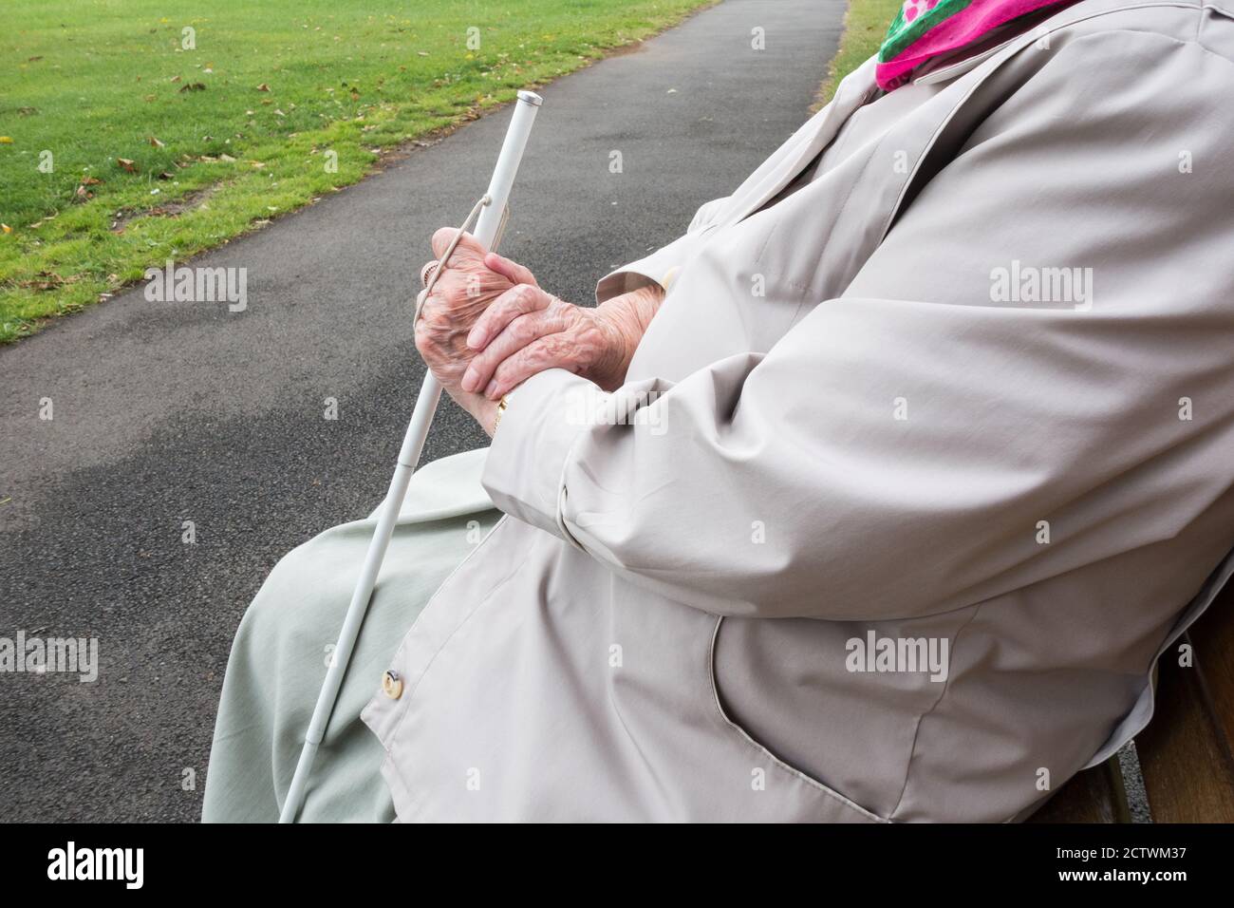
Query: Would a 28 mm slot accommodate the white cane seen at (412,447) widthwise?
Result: yes
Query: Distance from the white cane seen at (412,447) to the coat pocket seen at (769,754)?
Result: about 426 mm
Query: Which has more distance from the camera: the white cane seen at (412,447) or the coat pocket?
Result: the white cane
